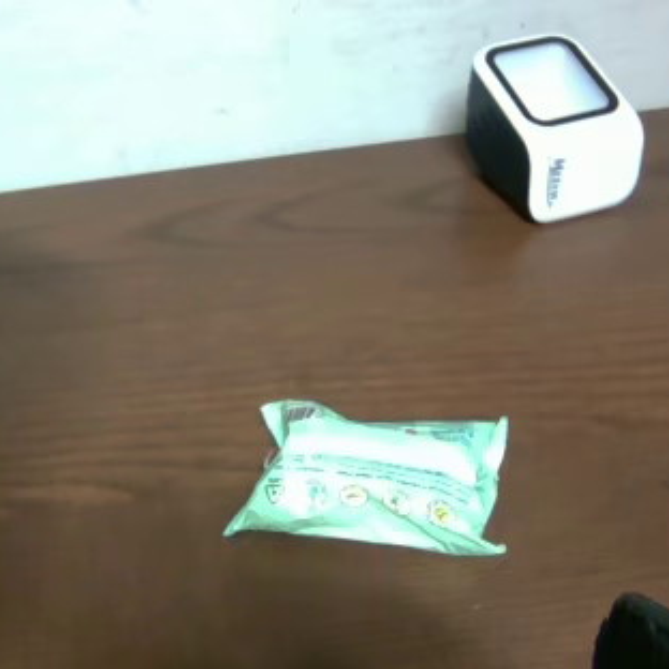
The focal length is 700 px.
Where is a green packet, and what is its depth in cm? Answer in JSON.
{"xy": [374, 477], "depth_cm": 31.8}
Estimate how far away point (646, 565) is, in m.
0.298
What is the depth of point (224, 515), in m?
0.336
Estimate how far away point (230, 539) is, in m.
0.327
